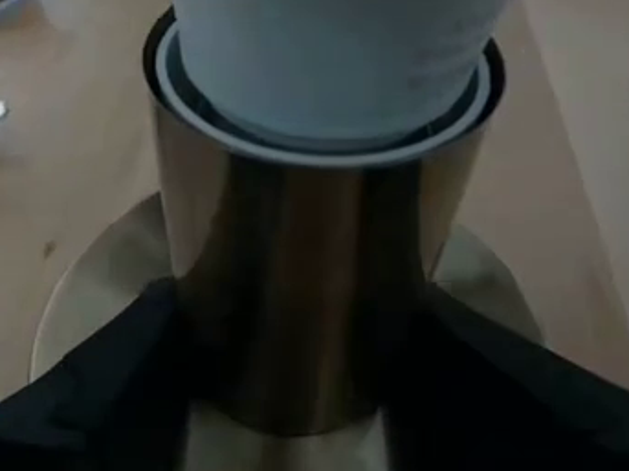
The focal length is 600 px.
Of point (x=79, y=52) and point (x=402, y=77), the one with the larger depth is point (x=79, y=52).
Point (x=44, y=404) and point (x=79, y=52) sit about 7.1 inches from each other.
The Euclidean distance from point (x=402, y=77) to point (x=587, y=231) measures 4.9 inches.
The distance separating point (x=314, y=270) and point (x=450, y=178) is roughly 0.7 inches.
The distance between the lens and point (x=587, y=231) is 6.4 inches.
